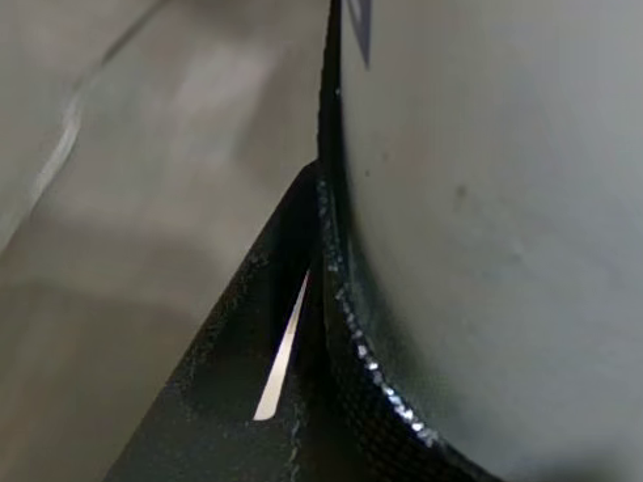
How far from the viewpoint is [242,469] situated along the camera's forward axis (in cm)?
8.1

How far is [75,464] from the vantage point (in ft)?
0.966

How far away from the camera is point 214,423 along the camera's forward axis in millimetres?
86

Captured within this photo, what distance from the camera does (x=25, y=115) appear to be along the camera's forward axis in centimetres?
32.4

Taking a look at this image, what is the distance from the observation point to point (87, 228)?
1.135ft

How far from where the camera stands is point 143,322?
328 mm

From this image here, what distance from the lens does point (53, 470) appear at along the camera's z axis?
292mm

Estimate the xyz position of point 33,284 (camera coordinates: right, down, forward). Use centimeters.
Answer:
(-10.4, 1.6, 32.8)

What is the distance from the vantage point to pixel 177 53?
1.322 feet

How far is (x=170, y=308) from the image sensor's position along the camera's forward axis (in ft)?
1.096
